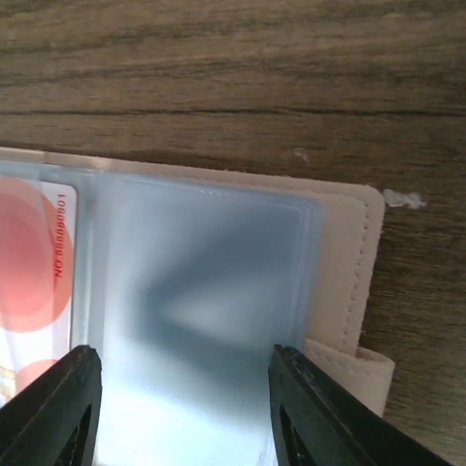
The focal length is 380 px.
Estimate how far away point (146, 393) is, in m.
0.119
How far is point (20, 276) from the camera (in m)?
0.129
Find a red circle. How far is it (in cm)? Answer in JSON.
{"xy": [3, 227], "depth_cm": 12.9}
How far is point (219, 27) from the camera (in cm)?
10.0
